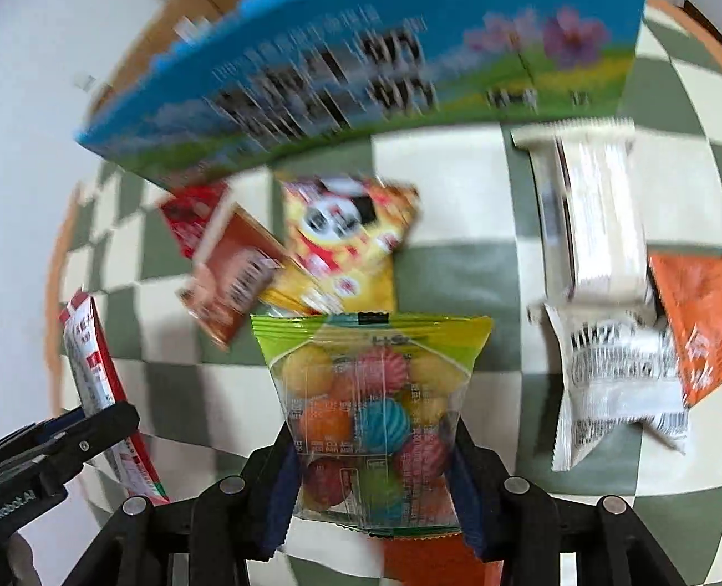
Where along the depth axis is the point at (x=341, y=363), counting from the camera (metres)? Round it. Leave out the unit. 0.09
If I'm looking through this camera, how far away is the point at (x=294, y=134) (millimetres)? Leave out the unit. 199
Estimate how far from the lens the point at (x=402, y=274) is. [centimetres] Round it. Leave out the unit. 19
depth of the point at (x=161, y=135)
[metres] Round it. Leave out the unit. 0.18
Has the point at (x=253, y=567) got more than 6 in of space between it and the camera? Yes
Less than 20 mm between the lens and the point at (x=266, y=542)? No
